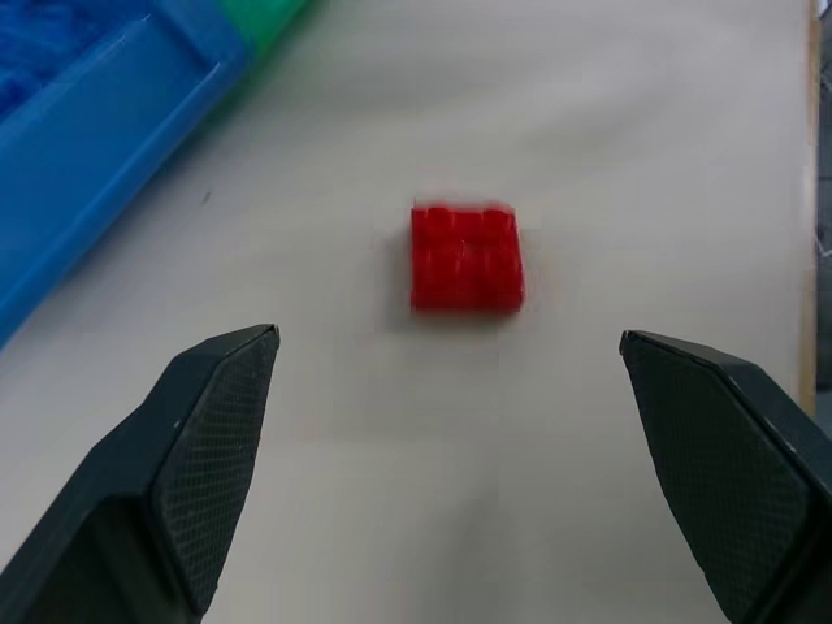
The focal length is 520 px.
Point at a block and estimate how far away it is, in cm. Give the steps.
Pixel: (466, 259)
Edges: (411, 260), (521, 260)
Apparent size = 521 − 411 = 110 px
Physical size ≈ 3.2 cm
Distance from the camera = focal length × physical size / apparent size = 520 × 3.2 / 110 = 15.1 cm
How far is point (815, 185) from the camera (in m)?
0.18
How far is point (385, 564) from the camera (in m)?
0.11
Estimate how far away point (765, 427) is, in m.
0.06
